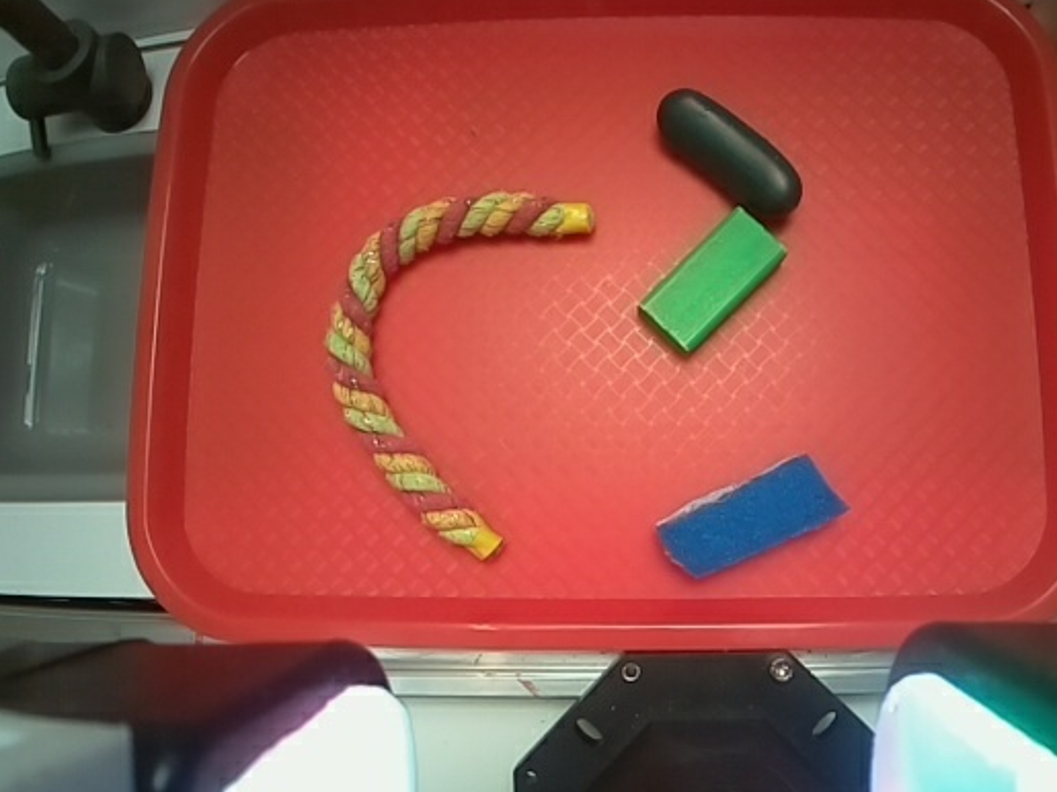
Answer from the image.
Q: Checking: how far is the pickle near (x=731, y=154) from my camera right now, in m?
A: 0.277 meters.
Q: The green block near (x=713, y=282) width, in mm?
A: About 30 millimeters across.
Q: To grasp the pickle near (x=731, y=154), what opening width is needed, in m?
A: Best guess: 0.028 meters.
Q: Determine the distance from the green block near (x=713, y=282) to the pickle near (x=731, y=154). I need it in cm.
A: It comes to 5.3 centimeters.
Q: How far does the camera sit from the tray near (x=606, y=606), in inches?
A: 10.8 inches from the camera.
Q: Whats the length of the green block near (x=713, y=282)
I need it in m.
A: Around 0.062 meters, longest side.
